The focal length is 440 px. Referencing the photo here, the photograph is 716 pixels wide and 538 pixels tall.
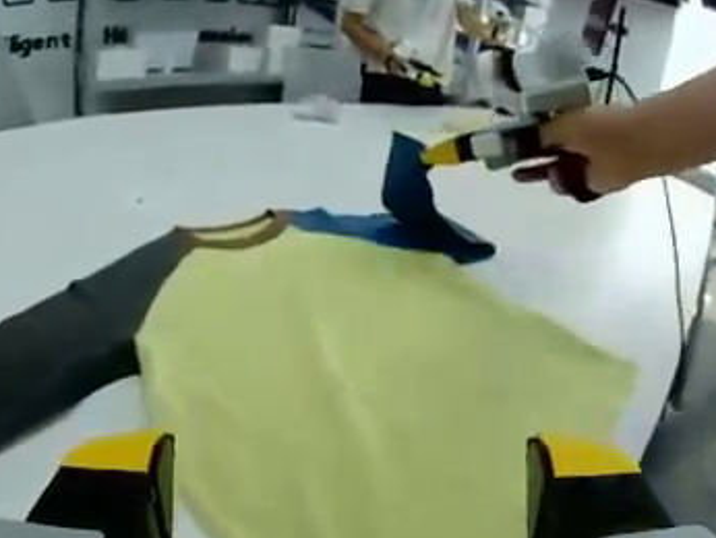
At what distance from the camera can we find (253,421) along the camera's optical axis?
26.1 centimetres

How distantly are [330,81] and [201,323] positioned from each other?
88.76 inches

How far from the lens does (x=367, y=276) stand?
1.441ft

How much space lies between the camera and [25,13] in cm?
159.5

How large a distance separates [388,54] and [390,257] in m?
1.216

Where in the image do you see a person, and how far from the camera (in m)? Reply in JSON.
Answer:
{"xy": [404, 9], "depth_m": 1.409}

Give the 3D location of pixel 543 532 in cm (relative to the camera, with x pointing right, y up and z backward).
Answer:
(4.1, -5.8, -7.8)

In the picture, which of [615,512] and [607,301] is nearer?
[615,512]

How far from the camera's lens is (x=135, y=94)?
7.152 ft

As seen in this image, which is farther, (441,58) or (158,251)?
(441,58)

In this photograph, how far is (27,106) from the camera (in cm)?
103.1

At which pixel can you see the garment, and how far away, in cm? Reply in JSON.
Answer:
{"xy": [344, 412], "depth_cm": 28.1}

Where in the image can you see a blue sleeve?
(410, 195)

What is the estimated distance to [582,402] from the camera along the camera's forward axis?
1.034ft

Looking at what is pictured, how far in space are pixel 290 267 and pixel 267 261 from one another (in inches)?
0.96

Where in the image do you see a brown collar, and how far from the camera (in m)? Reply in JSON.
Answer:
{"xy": [234, 234], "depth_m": 0.469}

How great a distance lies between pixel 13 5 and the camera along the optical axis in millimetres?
1514

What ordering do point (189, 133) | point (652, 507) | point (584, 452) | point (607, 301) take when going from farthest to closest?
1. point (189, 133)
2. point (607, 301)
3. point (584, 452)
4. point (652, 507)

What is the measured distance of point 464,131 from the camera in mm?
1263

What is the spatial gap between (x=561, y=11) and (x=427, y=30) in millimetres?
4519

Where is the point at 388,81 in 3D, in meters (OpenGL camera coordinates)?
(0.121, 0.743, -1.637)
